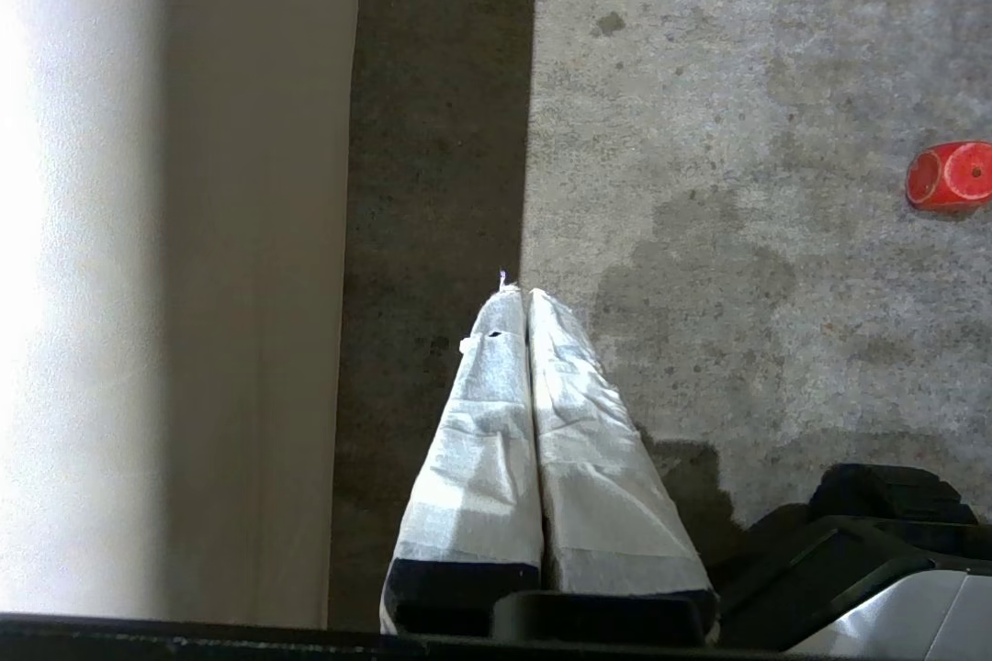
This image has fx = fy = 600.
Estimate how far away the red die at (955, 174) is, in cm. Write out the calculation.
Physical size ≈ 5.8 cm
Opposite edges: (955, 141), (955, 212)
Apparent size = 212 − 141 = 71 px
Depth = focal length × physical size / apparent size = 600 × 5.8 / 71 = 49.0 cm
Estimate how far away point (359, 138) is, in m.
0.553
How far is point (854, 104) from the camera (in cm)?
53.7
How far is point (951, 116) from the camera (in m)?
0.534
